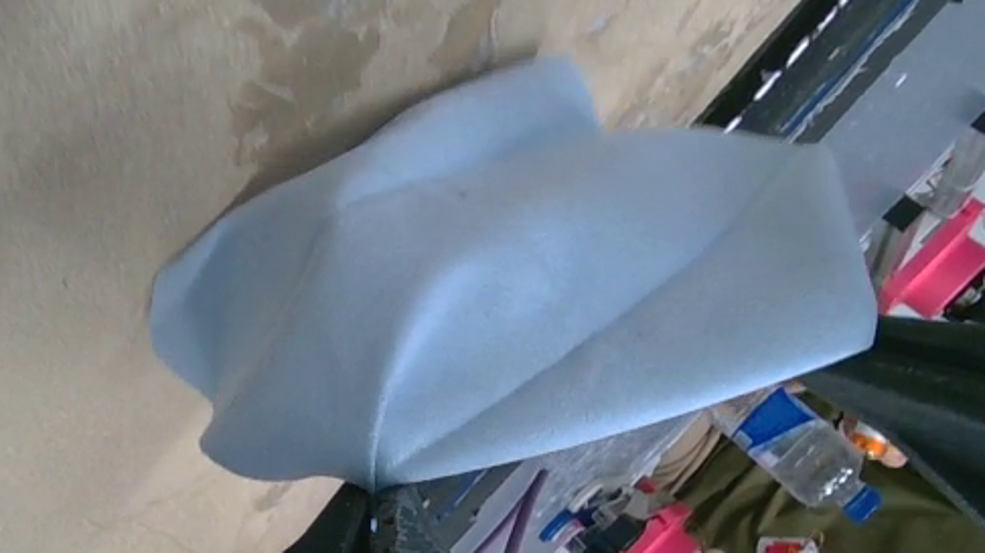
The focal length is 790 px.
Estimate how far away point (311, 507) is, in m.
0.315
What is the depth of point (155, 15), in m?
0.125
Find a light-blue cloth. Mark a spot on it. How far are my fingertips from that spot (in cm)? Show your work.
Where the fingertips would meet: pixel (378, 494), depth ≈ 14.8 cm
Light-blue cloth: pixel (507, 282), depth ≈ 14.1 cm
Ahead = object depth - fingertip depth = 14.1 - 14.8 = -0.7 cm
Right of the fingertips ≈ 2.3 cm
Down from the fingertips ≈ -3.9 cm
Distance = √(ahead² + right² + down²) = √((-0.7)² + 2.3² + (-3.9)²) = 4.6 cm
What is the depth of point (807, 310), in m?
0.141
